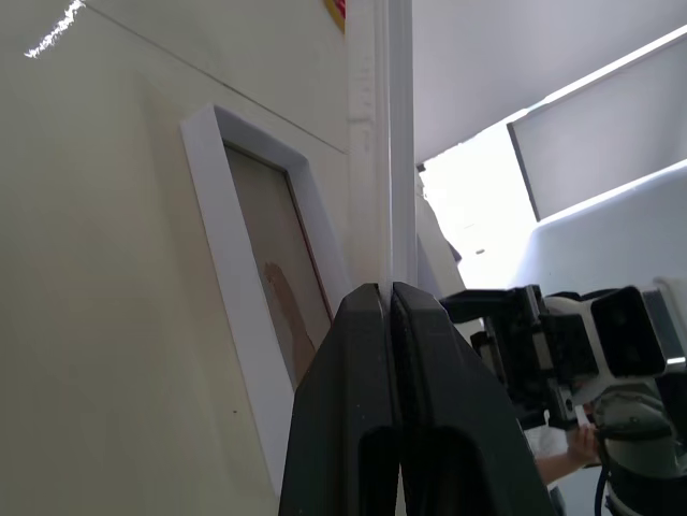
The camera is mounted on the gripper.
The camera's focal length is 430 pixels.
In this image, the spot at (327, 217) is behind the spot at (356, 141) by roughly 17.6 cm.
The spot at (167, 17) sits 24.5 cm from the camera.
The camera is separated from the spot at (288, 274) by 24.4 cm.
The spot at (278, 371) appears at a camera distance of 18.3 cm.
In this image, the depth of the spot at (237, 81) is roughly 28.8 cm.
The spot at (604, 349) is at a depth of 22.2 cm.
